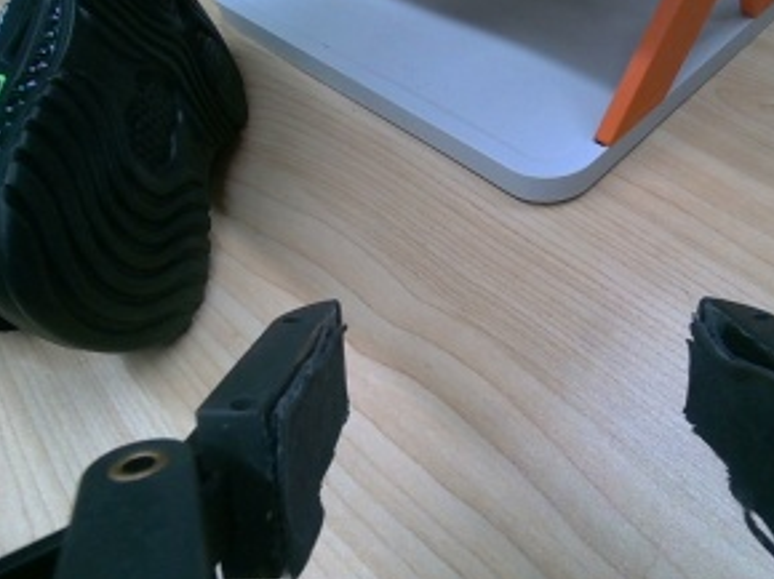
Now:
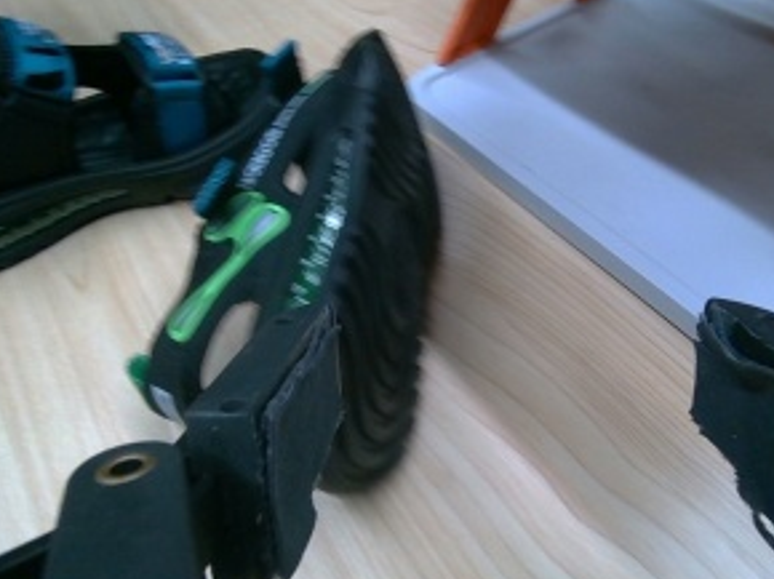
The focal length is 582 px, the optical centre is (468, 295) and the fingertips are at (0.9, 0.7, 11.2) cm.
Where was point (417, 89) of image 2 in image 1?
out of view
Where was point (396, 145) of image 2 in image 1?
[127, 3]
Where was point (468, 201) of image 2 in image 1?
[276, 89]
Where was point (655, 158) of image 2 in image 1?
[455, 20]
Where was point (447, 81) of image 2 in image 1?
out of view
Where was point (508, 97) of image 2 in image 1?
out of view
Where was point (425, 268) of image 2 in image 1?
[223, 151]
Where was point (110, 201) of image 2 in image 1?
out of view
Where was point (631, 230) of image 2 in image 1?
[426, 87]
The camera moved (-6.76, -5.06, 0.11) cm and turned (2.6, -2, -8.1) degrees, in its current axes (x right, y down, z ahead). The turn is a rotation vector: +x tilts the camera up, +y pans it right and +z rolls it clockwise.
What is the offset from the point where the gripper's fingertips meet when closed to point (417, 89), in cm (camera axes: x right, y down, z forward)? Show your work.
Match in image 1: out of view, so can't triangulate
Depth by eye ≈ 31.6 cm
Right of the camera = (x - centre x) · depth / focal length = (417 - 468) · 31.6 / 582 = -2.8 cm
Down from the camera = (y - centre y) · depth / focal length = (89 - 295) · 31.6 / 582 = -11.2 cm
From the fingertips = (right, down, depth) - fingertips = (-2.8, -11.2, 31.6) - (0.9, 0.7, 11.2) = (-3.7, -11.9, 20.4) cm
Between the fingers? no
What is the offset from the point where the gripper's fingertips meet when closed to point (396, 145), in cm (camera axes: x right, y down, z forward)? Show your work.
Match in image 1: (127, 3)
Lens distortion: small
Without the rotation = (127, 3) rotated by (-2.6, 2, 8.1) degrees = (202, -1)
Disparity in x = 202 - 396 = -194 px
Pixels from centre = 202 - 468 = -266 px
Depth = (focal length · move right - pixels from centre · move ahead) / disparity = (582 · (-6.76) - (-266) · 0.11) / (-194) = (-3934.32 - (-29.26)) / (-194) = -3905.06 / (-194) = 20.1 cm
Right of the camera = (x - centre x) · depth / focal length = (396 - 468) · 20.1 / 582 = -2.5 cm
Down from the camera = (y - centre y) · depth / focal length = (145 - 295) · 20.1 / 582 = -5.2 cm
From the fingertips = (right, down, depth) - fingertips = (-2.5, -5.2, 20.1) - (0.9, 0.7, 11.2) = (-3.4, -5.9, 8.9) cm
Between the fingers? no
